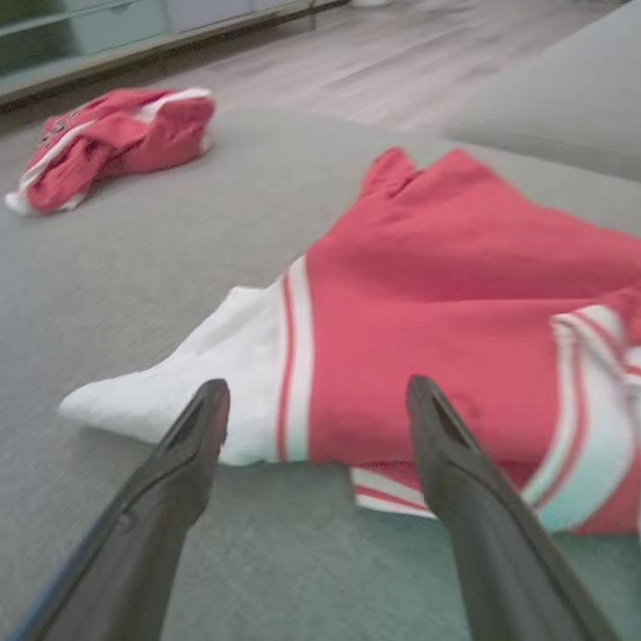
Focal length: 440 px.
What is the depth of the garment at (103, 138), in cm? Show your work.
Actual span ~ 7.0 cm
Endpoints: (89, 102), (119, 175)
Span in pixels = sqrt((119 - 89)**2 + (175 - 102)**2) = 79 px
Distance = focal length * actual span / span in pixels = 440 * 7.0 / 79 = 39.0 cm
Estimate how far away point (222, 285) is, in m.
0.262
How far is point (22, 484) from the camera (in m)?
0.201
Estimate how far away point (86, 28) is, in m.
1.716
